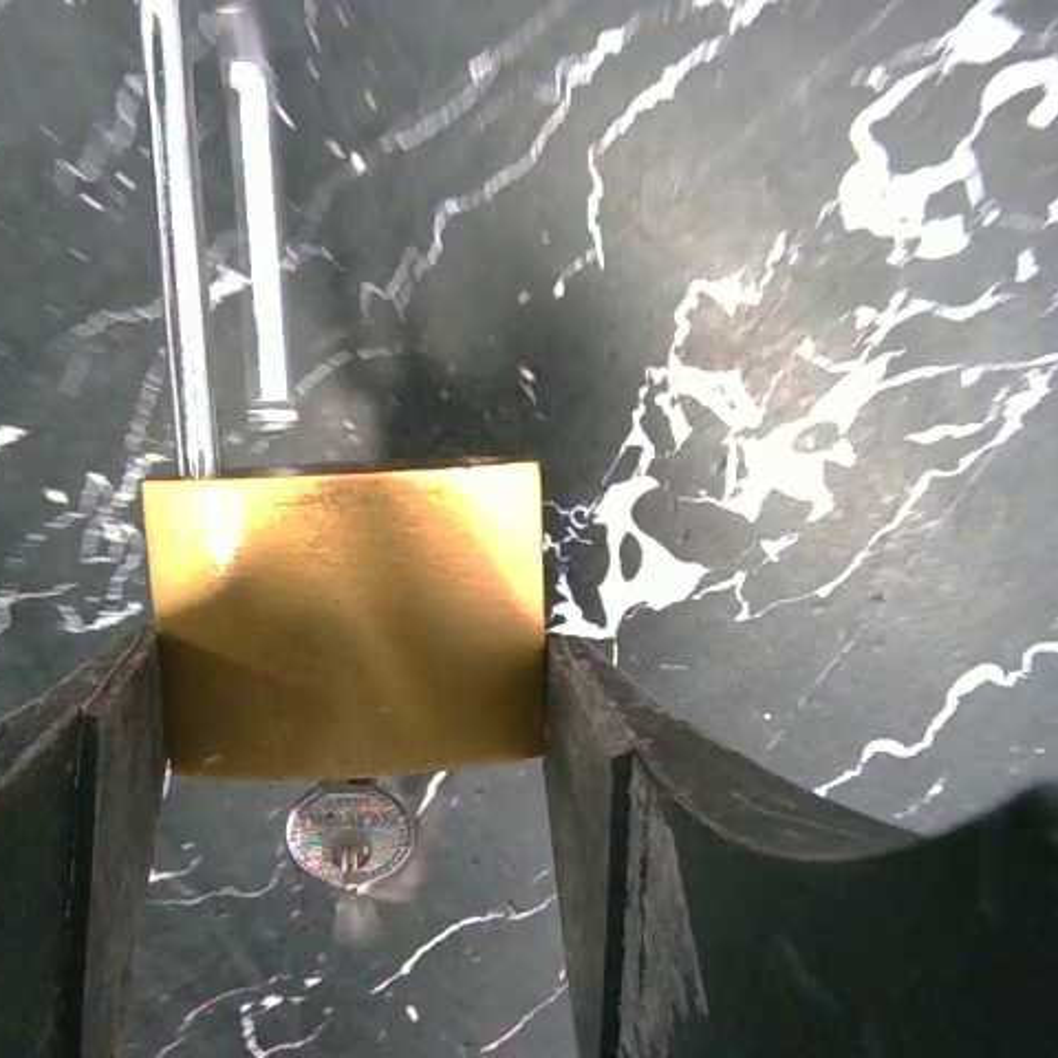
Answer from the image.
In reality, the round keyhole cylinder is 1.9 cm wide.
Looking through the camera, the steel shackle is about 13.4 cm away.
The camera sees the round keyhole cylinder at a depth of 14.6 cm.
